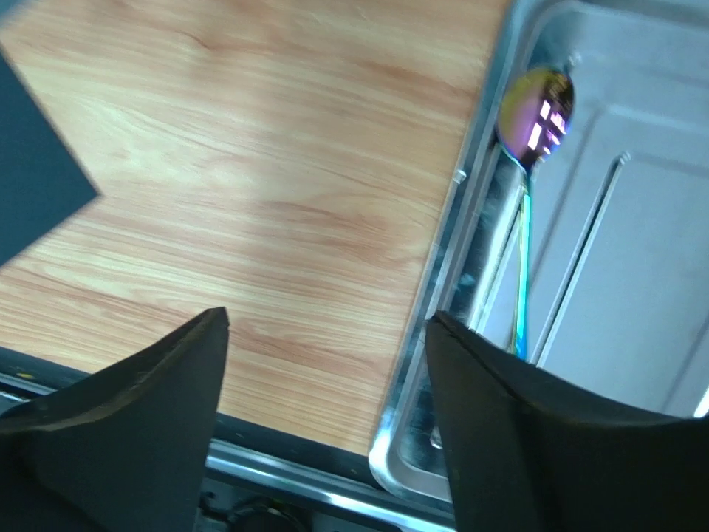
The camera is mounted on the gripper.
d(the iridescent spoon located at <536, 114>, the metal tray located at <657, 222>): 10 cm.
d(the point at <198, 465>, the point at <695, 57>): 31 cm.
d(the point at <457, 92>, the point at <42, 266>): 31 cm.
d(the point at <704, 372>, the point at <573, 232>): 12 cm.
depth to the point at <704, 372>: 31 cm.
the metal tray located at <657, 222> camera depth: 29 cm.
